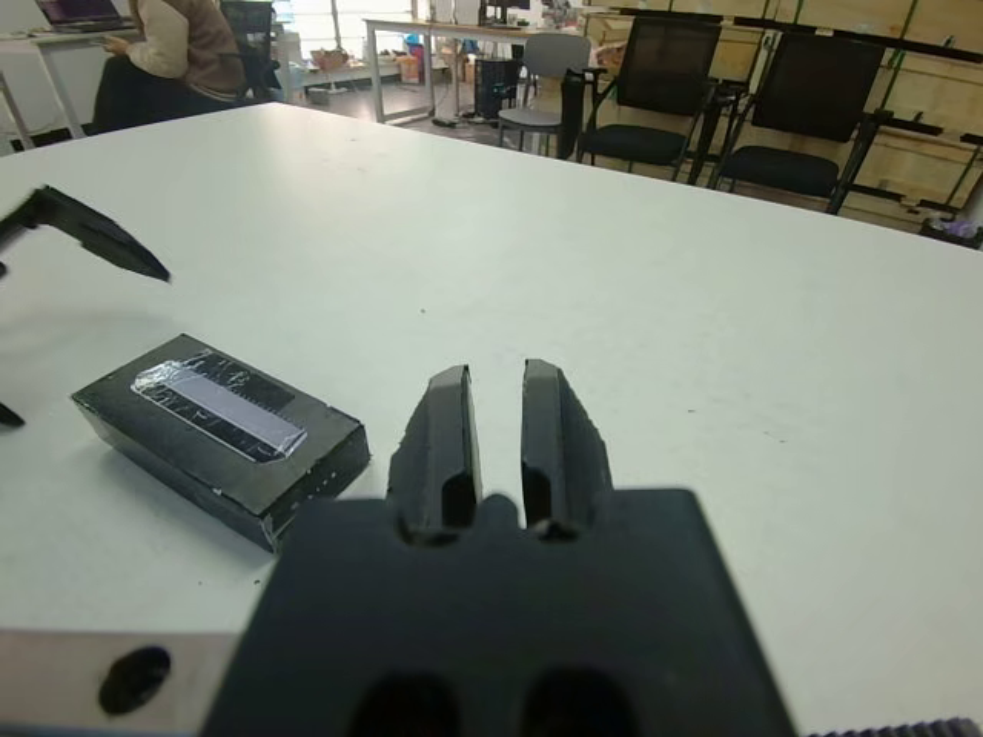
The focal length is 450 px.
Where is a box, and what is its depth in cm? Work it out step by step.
Position in the image: (248, 446)
Edges: (179, 492), (257, 371)
Apparent span = √((257 − 179)² + (492 − 371)²) = 144 px
Actual span ≈ 6.0 cm
Depth = focal length × actual span / apparent span = 450 × 6.0 / 144 = 18.8 cm
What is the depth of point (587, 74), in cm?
226.8
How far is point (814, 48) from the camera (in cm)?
194.4
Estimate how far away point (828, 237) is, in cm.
44.4
